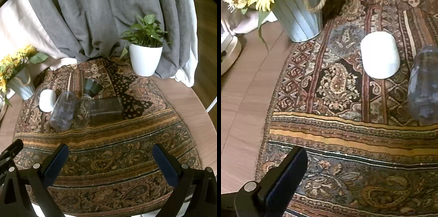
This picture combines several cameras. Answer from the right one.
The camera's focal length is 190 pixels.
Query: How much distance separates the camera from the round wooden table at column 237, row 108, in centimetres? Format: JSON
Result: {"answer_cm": 40.2}
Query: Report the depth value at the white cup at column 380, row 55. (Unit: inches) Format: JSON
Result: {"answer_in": 11.3}
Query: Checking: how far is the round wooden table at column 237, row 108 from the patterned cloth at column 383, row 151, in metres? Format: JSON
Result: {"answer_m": 0.333}
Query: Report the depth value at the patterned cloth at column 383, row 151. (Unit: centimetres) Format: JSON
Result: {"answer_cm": 26.0}
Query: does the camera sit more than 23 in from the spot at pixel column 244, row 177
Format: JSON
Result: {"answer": false}
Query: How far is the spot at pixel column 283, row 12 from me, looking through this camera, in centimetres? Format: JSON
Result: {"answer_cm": 37.8}
